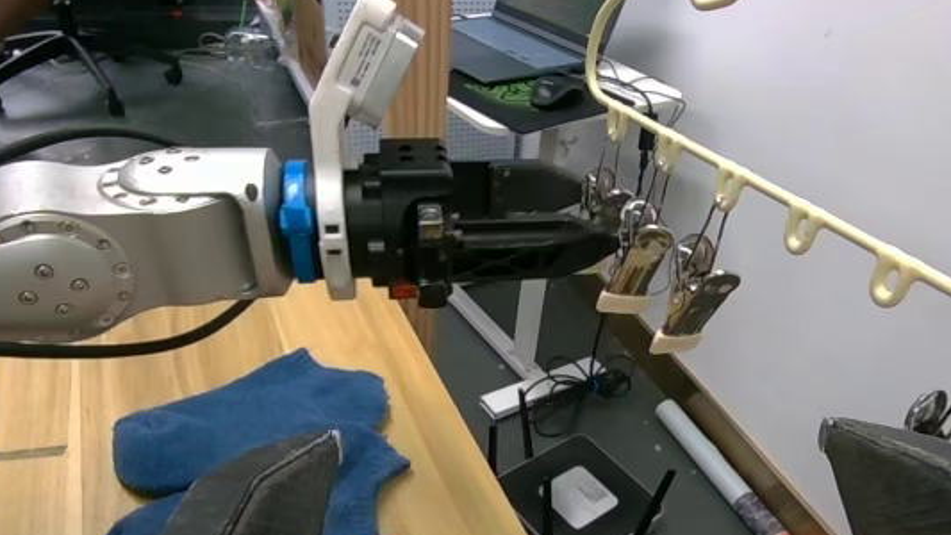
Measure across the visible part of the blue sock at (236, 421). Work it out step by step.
True span ≈ 17.8 cm
Edge pixels: (114, 461), (375, 376)
Apparent span = √((375 - 114)² + (461 - 376)²) = 274 px
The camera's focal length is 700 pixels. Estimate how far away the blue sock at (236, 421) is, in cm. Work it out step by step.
Distance from the camera = focal length × true span / apparent span = 700 × 17.8 / 274 = 45.5 cm
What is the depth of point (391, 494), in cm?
45.3
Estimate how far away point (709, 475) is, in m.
1.275
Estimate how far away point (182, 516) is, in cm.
7.3
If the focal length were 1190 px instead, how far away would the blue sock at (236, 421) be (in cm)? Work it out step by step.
Distance from the camera = focal length × true span / apparent span = 1190 × 17.8 / 274 = 77.3 cm
